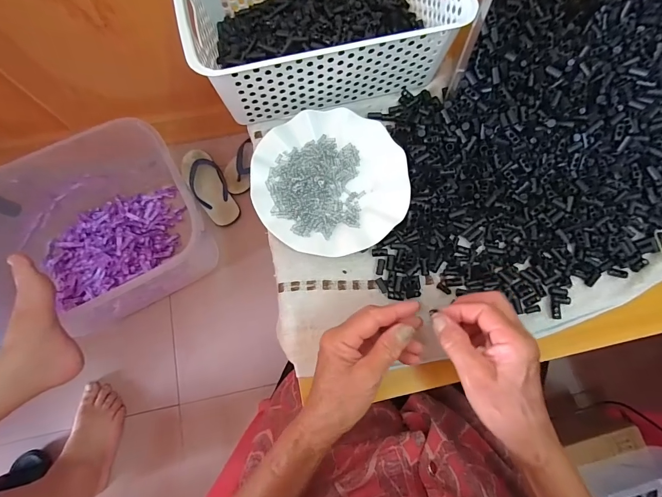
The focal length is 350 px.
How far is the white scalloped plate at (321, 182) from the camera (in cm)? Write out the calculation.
Opposite edges: (250, 187), (410, 186)
Actual size: about 19.6 cm
Size in pixels = sqrt((410 - 250)^2 + (187 - 186)^2) = 160 px
Depth = focal length * actual size / size in pixels = 350 * 19.6 / 160 = 42.9 cm
